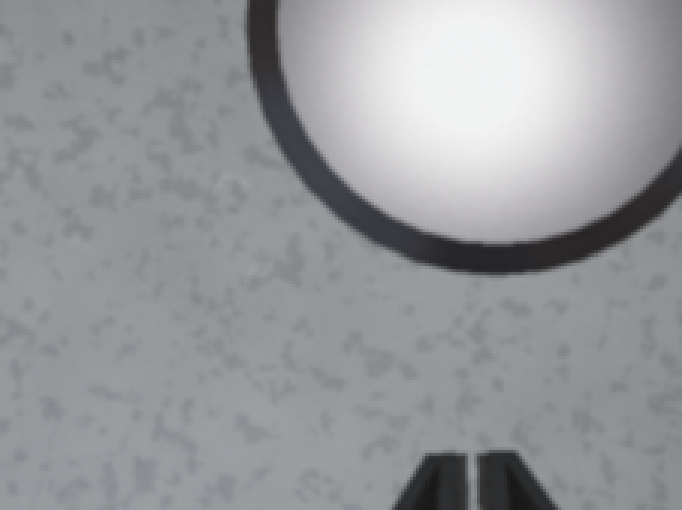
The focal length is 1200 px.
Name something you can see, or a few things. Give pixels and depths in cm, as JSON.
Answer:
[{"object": "can", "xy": [499, 22], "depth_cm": 11.9}]

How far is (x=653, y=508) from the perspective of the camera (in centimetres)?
26.1

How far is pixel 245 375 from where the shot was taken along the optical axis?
10.49 inches

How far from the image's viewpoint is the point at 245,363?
0.873ft

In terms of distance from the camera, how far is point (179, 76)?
0.26 m
